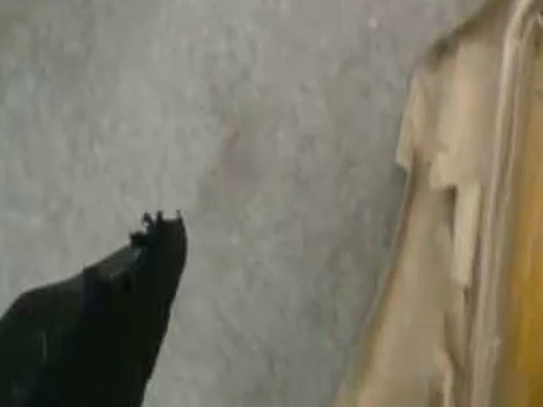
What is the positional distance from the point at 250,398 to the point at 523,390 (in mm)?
106

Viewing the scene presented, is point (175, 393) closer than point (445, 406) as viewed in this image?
No

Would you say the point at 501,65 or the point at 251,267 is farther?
the point at 251,267

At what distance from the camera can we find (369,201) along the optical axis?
0.259 meters

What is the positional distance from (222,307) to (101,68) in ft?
0.359

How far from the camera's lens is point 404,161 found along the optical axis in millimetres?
254

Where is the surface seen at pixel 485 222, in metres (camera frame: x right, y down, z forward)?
(0.068, 0.004, 0.197)

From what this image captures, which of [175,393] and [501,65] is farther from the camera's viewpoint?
[175,393]

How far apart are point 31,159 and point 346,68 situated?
0.479ft

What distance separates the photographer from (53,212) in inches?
11.96

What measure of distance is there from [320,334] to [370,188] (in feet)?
0.162

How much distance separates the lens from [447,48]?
24.1 cm

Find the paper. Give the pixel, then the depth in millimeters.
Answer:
(497, 320), 192 millimeters

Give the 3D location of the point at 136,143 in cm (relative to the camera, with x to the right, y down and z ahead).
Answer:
(-5.7, -1.9, 30.1)

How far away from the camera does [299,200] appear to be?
269 millimetres

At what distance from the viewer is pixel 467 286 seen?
19.3 centimetres

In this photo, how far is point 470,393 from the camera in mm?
185

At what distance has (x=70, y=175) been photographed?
0.307 metres
